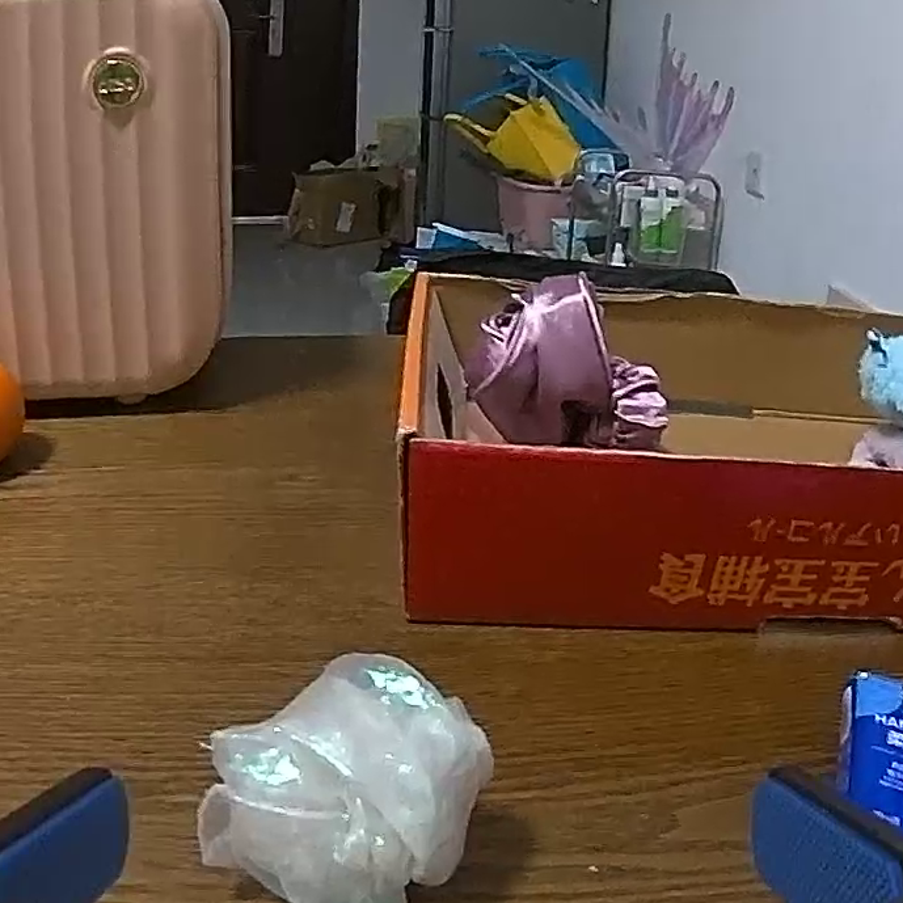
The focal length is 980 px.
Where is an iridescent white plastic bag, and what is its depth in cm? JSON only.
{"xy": [342, 804], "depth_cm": 20.6}
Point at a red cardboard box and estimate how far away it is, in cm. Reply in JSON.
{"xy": [750, 526], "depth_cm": 32.7}
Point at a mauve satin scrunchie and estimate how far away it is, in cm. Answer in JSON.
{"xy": [539, 371], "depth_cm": 36.8}
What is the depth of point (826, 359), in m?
0.530
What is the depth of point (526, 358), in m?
0.366
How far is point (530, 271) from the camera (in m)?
1.312
